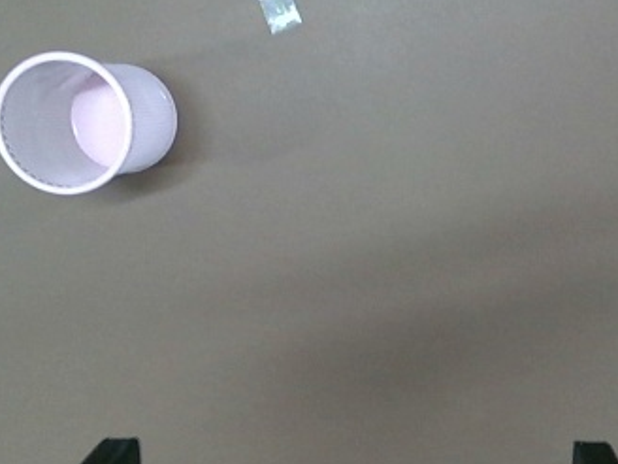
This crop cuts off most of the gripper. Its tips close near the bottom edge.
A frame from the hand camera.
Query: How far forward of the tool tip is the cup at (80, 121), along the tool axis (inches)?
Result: 14.9 inches
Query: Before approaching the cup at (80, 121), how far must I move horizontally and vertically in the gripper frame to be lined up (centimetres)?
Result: 23.0 centimetres left and 7.3 centimetres up
